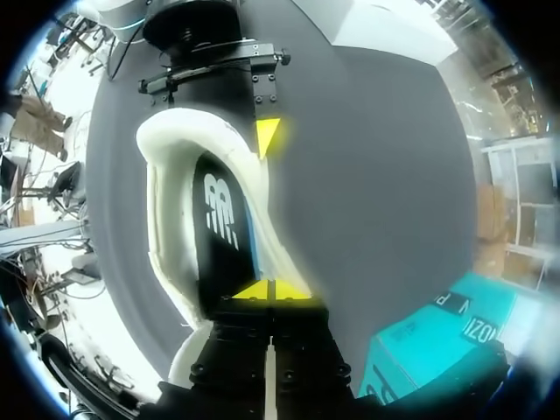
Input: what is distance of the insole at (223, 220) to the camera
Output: 0.130 meters
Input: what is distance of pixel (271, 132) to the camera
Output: 0.144 meters
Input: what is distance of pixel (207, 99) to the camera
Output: 0.175 meters
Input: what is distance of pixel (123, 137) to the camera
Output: 0.170 meters
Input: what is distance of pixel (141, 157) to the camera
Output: 0.174 meters
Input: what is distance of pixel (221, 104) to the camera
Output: 0.176 meters
